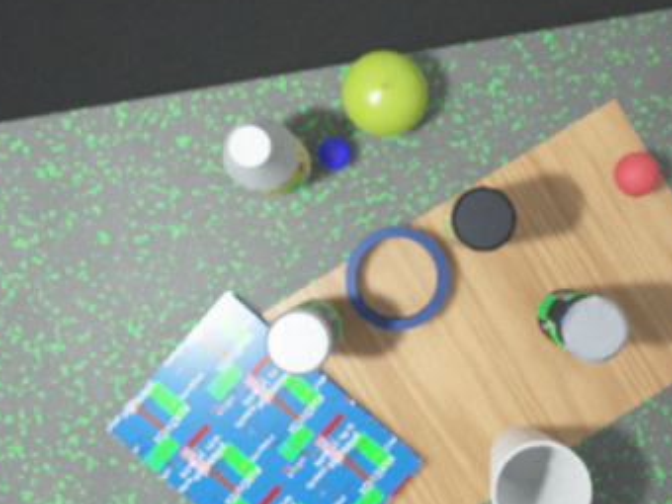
Give the depth of the spot at (x=242, y=467) relative to the camera.
A) 122.1 cm B) 77.7 cm C) 49.5 cm

B

Distance of the spot at (x=12, y=352) from the lens?
A) 80.9 cm B) 146.4 cm C) 44.7 cm D) 24.7 cm

A

Tell me how far into the scene the bottle at pixel (x=265, y=157) sits, measured from the camera.
A) 41.2 cm B) 63.7 cm C) 98.5 cm

B

How far does the spot at (x=376, y=481) lie from the point of view of this shot?
A) 76.7 cm B) 121.1 cm C) 191.1 cm

A

Estimate, in the real 3D scene, the distance from the bottle at pixel (x=265, y=157) to the spot at (x=12, y=352).
A) 57.4 cm B) 34.0 cm

B

I'm checking: the spot at (x=289, y=180) further than 50 cm from the camera?
A) Yes B) No

A

How far from the camera would you say the spot at (x=246, y=180) is?
A) 40.6 cm B) 67.7 cm

B

